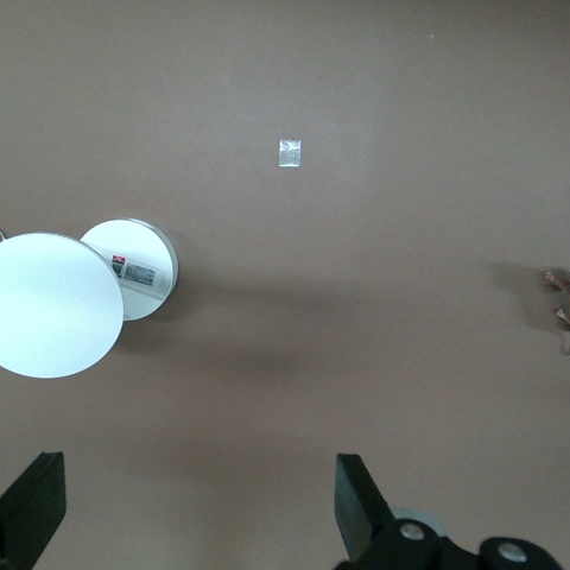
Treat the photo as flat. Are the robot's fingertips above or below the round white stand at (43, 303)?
below
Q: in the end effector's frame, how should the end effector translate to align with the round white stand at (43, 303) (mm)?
left 132mm, up 36mm
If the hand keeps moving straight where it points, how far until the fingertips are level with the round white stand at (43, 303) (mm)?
approximately 188mm
